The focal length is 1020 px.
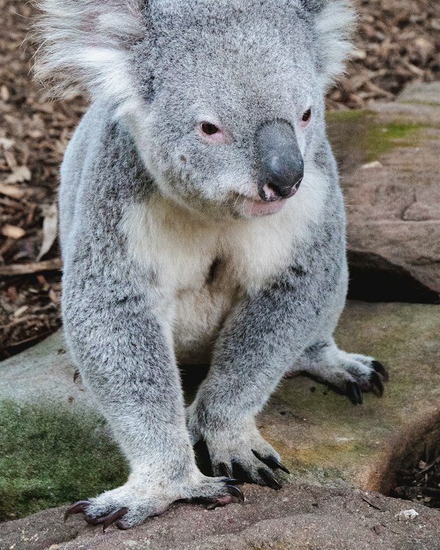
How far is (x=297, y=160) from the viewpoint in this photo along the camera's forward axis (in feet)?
10.0

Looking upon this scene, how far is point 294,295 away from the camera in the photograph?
12.7 ft

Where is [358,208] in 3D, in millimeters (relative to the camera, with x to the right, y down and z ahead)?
(710, -338, 5226)

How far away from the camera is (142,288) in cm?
364

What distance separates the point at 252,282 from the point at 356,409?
791 millimetres

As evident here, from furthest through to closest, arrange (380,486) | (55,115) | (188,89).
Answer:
(55,115)
(380,486)
(188,89)

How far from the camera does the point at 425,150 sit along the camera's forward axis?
5543 mm

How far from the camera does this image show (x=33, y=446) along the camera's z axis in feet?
13.9

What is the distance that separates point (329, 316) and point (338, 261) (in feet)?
0.82

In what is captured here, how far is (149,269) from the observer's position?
363cm

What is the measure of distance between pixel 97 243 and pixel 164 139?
0.55 meters

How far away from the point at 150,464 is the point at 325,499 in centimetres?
62

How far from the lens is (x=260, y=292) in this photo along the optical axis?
12.7 feet

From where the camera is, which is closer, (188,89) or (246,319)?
(188,89)

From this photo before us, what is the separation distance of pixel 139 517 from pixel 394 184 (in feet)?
8.33

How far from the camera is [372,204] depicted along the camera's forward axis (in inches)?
207

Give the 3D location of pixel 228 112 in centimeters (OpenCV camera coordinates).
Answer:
(3, -51, 316)

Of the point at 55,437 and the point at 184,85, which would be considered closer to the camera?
the point at 184,85

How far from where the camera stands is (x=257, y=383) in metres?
3.85

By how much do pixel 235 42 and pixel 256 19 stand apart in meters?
0.15

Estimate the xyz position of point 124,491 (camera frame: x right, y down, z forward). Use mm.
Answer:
(-330, 743, 3585)

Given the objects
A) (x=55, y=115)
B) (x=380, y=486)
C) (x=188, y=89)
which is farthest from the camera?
(x=55, y=115)
